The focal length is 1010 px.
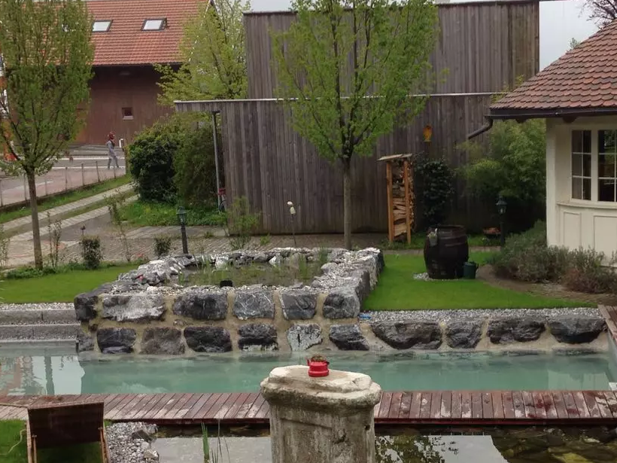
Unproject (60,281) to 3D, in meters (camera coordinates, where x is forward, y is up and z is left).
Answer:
(15.50, -0.77, 3.74)

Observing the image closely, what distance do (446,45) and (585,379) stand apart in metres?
10.9

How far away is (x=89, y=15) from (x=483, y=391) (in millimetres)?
11493

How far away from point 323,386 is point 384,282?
301 inches

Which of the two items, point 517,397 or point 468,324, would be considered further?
point 468,324

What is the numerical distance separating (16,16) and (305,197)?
6127 millimetres

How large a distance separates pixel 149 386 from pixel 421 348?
316cm

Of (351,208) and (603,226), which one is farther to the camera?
(351,208)

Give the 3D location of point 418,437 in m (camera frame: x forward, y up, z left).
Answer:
(8.75, -1.82, -0.97)

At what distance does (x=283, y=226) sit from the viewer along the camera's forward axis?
64.9 feet

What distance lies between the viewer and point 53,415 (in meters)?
7.53

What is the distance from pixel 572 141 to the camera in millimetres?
13746

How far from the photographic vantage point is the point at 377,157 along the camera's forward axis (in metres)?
19.5

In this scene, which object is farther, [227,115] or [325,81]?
[227,115]

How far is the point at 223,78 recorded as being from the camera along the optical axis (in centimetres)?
2834

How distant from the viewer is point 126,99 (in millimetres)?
38253

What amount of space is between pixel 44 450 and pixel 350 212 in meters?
10.8

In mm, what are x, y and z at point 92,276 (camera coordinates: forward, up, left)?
(15930, -713, 3361)

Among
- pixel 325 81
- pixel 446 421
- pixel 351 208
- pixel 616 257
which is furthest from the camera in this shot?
pixel 351 208

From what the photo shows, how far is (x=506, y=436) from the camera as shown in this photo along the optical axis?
8.57m

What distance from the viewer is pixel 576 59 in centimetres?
1378

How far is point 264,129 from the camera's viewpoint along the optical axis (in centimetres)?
1959

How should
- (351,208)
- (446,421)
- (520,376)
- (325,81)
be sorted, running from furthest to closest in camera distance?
(351,208)
(325,81)
(520,376)
(446,421)
